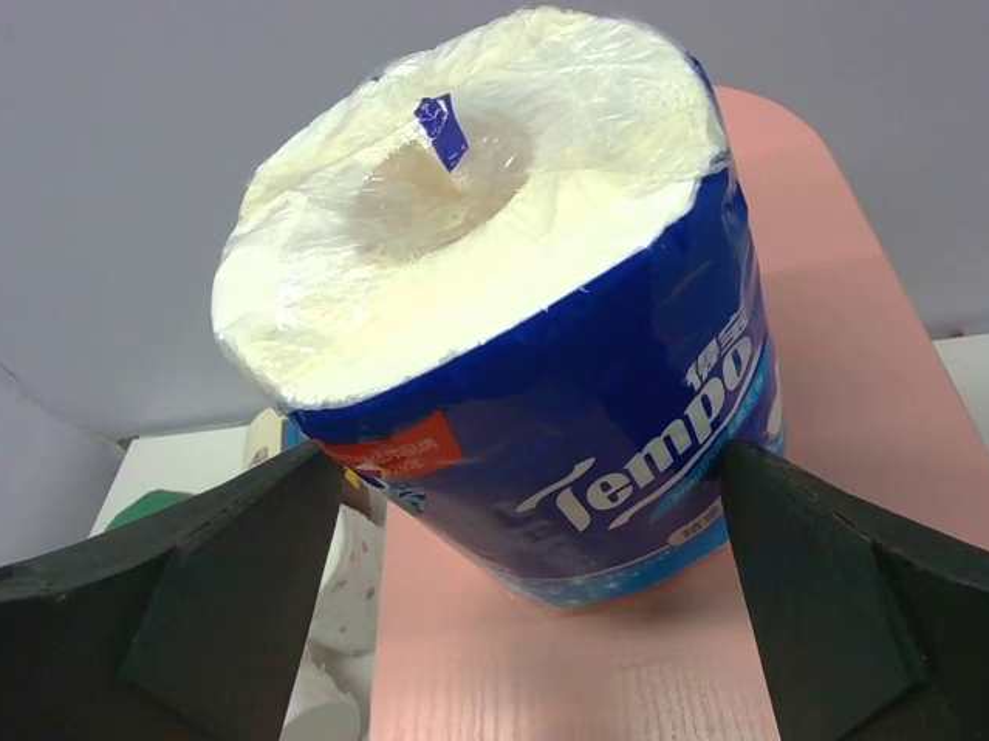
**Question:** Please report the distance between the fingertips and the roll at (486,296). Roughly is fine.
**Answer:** Approximately 61 mm.

